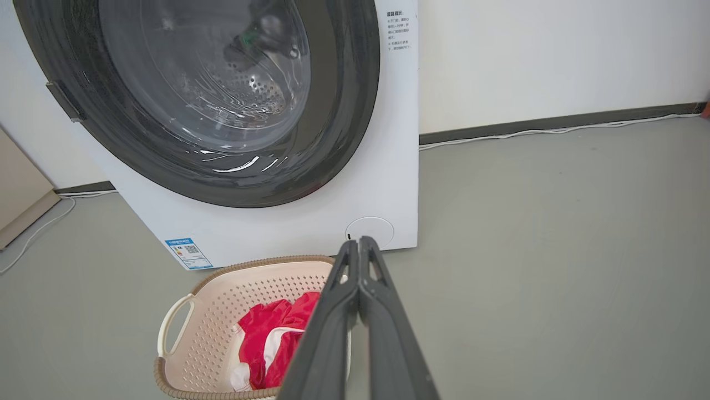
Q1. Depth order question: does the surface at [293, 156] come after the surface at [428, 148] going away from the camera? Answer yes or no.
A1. No.

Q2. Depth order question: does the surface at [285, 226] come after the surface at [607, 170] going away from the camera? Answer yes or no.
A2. No.

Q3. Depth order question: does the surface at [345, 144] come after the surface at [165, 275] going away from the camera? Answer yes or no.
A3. No.

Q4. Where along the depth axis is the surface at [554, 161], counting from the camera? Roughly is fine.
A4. 0.87 metres.

